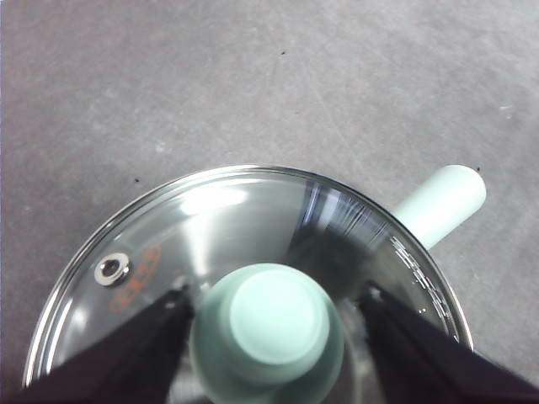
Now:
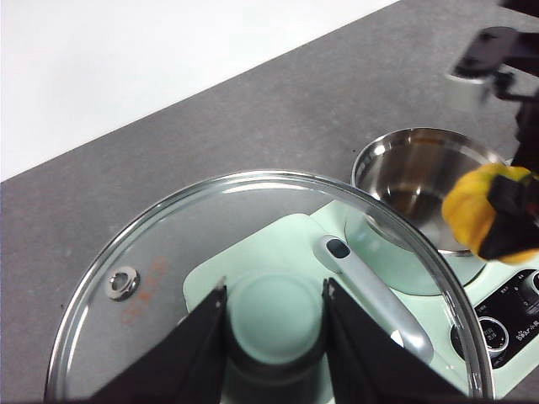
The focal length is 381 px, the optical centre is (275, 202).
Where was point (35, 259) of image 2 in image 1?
out of view
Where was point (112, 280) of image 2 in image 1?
moved
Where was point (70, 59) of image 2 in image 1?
out of view
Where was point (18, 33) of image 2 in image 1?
out of view
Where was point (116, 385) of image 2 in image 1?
on the gripper
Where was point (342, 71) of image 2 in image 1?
[106, 28]
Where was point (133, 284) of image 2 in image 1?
moved
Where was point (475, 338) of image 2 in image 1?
moved
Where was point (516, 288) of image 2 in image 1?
out of view
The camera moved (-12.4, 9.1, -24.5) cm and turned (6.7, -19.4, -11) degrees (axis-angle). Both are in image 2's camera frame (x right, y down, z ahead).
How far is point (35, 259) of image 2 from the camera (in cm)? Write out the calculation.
In image 1: out of view, so can't triangulate
Depth ≈ 51.7 cm
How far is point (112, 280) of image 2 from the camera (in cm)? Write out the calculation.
In image 1: it moved, so can't triangulate
Depth ≈ 15.0 cm
